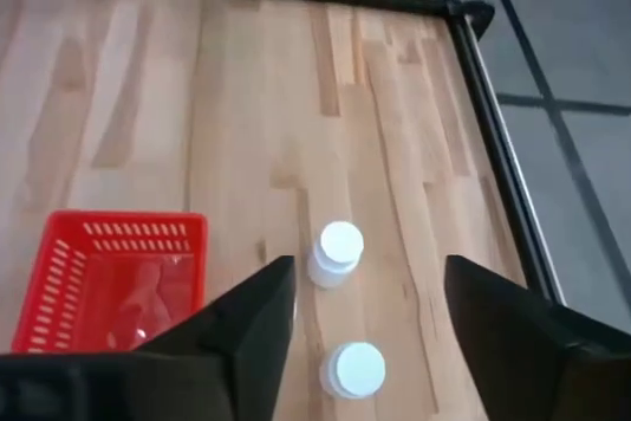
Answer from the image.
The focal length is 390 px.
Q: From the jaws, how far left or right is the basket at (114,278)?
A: My estimate is 0.206 metres to the left.
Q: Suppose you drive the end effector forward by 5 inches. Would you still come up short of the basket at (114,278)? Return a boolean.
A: True
